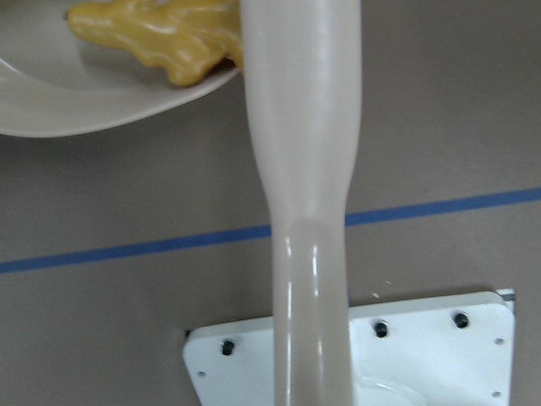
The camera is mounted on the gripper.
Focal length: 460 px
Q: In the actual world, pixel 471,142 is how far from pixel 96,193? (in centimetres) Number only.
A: 25.5
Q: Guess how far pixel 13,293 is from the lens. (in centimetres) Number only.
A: 36.6
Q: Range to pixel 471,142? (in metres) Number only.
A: 0.297
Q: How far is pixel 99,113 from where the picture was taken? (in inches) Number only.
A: 10.8
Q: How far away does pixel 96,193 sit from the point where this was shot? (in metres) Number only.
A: 0.324
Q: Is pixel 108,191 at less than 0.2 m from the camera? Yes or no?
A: no
